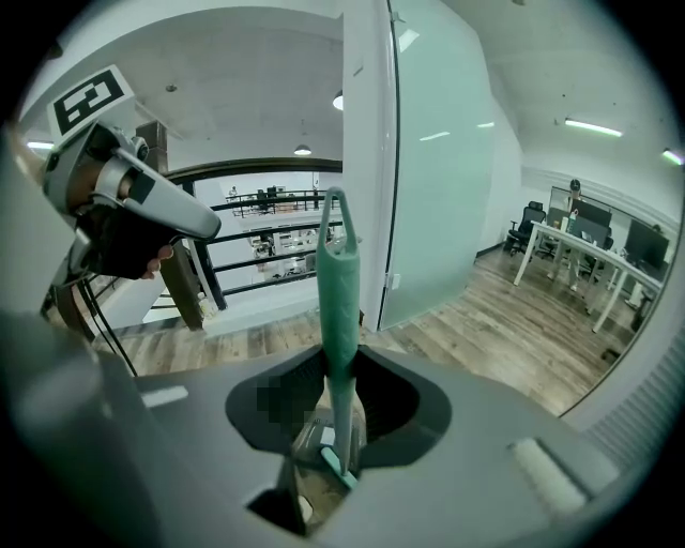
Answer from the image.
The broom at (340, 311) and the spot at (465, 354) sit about 1112mm from each other.
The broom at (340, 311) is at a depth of 87mm.
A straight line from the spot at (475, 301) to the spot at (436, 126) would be 1409mm long.
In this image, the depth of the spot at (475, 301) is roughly 1227mm.
